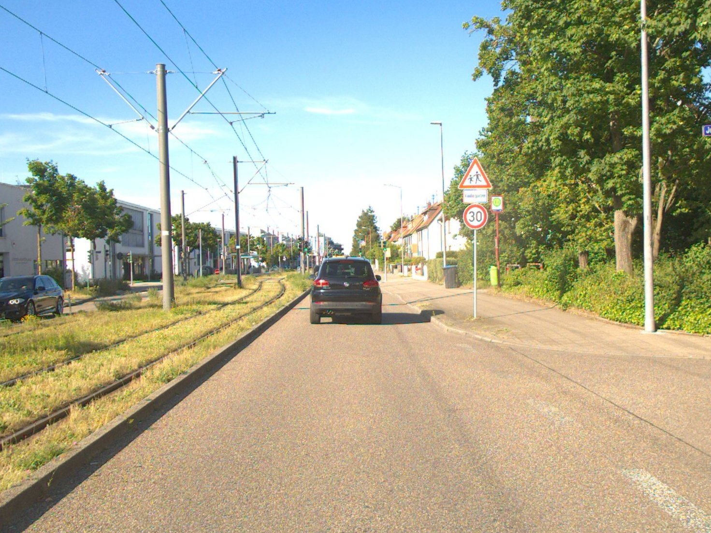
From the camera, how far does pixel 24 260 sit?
58840 mm

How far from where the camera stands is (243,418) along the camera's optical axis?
7.93 m

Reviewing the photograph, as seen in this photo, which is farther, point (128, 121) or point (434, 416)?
point (128, 121)

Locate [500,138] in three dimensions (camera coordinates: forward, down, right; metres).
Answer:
(27.25, -4.28, 5.11)

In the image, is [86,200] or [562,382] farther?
[86,200]

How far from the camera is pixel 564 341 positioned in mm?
14444

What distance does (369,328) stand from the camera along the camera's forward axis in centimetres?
1864

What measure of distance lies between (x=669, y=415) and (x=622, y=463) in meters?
2.08

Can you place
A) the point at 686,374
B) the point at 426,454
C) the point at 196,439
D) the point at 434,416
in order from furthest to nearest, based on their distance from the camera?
the point at 686,374 > the point at 434,416 > the point at 196,439 > the point at 426,454

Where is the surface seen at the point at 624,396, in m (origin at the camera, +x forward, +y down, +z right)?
(8.97, 1.43, 3.13)

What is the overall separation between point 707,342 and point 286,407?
28.6ft

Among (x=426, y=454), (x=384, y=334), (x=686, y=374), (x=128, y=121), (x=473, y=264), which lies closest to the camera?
(x=426, y=454)

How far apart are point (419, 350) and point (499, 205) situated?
16852 millimetres

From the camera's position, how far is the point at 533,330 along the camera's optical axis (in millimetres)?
15908

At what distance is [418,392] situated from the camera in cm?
943

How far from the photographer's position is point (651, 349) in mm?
13330

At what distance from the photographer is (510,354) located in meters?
13.1

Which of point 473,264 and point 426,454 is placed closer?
point 426,454

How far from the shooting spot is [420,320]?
21512 millimetres

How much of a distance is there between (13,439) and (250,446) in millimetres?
2090

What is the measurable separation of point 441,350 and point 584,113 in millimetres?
6818

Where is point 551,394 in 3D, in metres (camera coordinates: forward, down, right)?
(9.21, 1.45, 2.33)

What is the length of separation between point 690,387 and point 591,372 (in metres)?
1.53
